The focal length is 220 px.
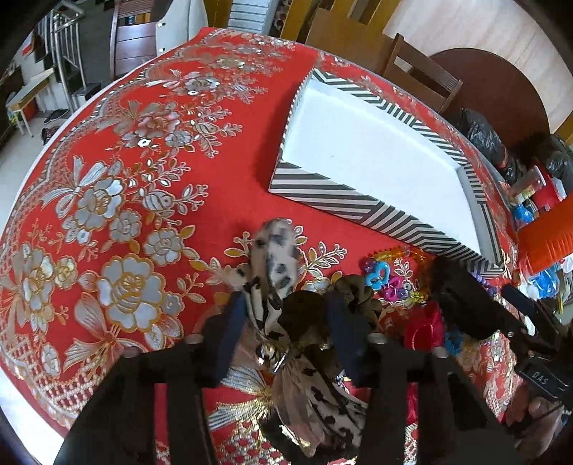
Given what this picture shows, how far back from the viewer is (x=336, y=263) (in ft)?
0.537

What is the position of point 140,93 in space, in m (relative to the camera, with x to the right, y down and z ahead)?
(-0.194, -0.194, 0.193)

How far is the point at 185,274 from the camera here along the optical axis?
5.10 inches

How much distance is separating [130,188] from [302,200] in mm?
141

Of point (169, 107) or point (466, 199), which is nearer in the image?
point (169, 107)

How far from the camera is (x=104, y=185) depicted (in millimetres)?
135

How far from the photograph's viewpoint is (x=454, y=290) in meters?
0.146

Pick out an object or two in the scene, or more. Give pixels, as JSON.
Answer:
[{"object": "leopard-print hair bow", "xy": [274, 258]}]

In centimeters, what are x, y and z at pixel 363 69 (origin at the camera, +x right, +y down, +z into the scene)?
(20.2, -45.5, 42.7)

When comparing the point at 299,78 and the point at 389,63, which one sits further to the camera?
the point at 389,63

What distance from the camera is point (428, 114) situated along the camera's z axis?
433mm

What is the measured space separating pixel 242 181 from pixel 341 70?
0.425m

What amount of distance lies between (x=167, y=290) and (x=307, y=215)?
0.384 feet

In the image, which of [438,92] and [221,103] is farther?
[438,92]

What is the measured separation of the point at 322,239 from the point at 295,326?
0.084 metres

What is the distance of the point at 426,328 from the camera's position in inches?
4.42

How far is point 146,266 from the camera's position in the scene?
12.4cm

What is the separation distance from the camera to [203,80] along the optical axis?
0.230 m
